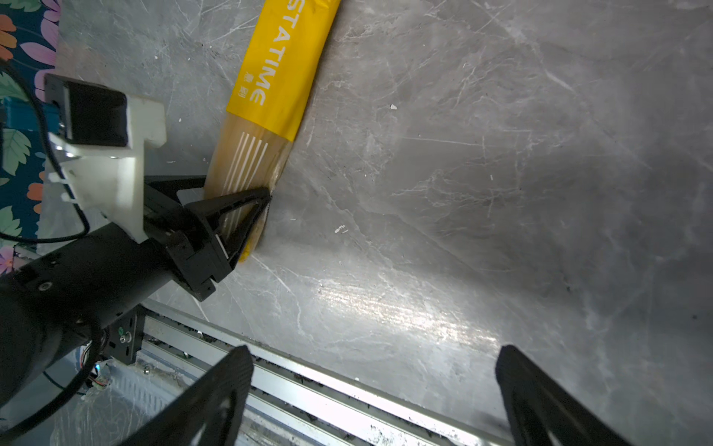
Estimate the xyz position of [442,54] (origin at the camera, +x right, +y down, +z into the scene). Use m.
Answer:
(0.063, -0.125, 0.205)

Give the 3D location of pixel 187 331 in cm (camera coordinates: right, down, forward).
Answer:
(-22.0, 13.1, 30.7)

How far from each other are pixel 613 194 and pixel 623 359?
100mm

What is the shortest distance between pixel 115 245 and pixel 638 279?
0.348 metres

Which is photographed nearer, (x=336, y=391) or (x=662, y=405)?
(x=662, y=405)

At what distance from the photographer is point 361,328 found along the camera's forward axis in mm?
224

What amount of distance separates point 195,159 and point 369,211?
236mm

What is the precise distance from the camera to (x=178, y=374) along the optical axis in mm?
302

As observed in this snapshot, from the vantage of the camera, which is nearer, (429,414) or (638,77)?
(638,77)

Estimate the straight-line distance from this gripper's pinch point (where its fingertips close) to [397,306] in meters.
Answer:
0.122

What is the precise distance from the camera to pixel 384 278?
218 millimetres

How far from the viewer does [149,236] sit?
0.570 ft

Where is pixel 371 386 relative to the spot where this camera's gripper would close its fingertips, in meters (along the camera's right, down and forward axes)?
(0.004, 0.088, 0.124)

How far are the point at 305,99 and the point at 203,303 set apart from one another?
0.249 meters

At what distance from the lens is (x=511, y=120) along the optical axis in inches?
7.34

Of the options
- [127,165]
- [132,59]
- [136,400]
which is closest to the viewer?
[127,165]

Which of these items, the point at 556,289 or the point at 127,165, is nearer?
the point at 127,165

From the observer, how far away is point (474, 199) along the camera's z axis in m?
0.194

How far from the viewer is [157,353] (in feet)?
1.054

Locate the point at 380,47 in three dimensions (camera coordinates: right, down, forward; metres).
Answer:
(0.013, -0.142, 0.224)

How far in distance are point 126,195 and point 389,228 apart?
0.184 metres

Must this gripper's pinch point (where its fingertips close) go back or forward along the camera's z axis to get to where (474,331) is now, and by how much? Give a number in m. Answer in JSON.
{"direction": "forward", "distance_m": 0.097}

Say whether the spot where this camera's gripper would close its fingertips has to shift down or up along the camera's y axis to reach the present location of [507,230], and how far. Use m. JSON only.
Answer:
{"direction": "up", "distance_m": 0.041}

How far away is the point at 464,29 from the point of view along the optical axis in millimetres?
199

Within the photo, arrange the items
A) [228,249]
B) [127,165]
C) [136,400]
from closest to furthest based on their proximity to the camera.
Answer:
[127,165]
[228,249]
[136,400]

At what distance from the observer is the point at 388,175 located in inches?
8.61

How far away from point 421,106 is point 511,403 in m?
0.192
